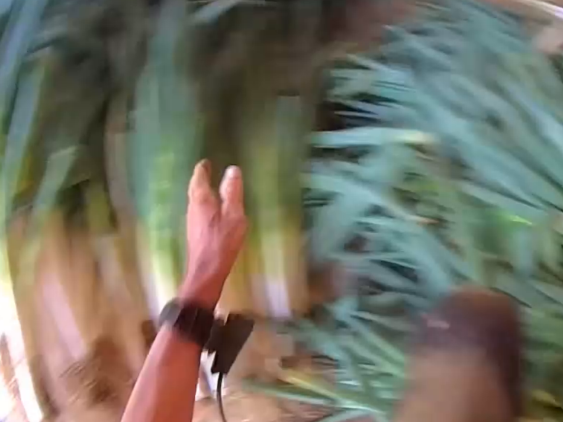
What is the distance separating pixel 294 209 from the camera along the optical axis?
910 mm

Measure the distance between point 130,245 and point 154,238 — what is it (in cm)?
5.5

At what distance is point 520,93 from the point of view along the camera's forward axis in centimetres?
72.2

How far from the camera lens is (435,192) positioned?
772 mm

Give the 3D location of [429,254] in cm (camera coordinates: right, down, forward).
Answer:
(27.3, 8.2, 79.3)

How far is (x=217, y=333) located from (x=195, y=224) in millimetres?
120

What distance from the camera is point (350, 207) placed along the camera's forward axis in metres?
0.871

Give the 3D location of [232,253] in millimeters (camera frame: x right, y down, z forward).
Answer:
(-55, 44, 486)

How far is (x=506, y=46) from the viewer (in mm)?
858

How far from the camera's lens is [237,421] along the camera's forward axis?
0.794 m

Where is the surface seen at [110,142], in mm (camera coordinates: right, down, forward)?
(-330, -122, 788)

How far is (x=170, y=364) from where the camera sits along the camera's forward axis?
15.87 inches

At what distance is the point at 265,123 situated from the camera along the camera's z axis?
908 mm

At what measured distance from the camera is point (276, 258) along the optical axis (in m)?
0.883
